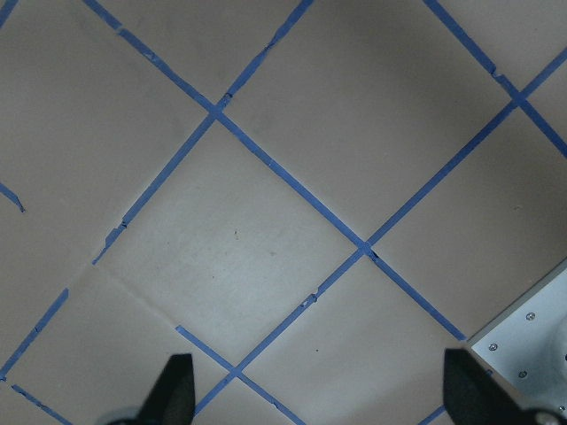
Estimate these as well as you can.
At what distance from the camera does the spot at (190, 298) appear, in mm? Looks like 537 millimeters.
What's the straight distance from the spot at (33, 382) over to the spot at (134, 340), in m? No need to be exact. I'd say 0.17 meters.
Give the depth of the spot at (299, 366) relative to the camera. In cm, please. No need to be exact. Roughly 56 centimeters.
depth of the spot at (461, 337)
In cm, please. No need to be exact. Depth: 54 centimeters.
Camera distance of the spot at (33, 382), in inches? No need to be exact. Estimated at 23 inches.
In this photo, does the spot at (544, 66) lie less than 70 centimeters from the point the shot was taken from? yep
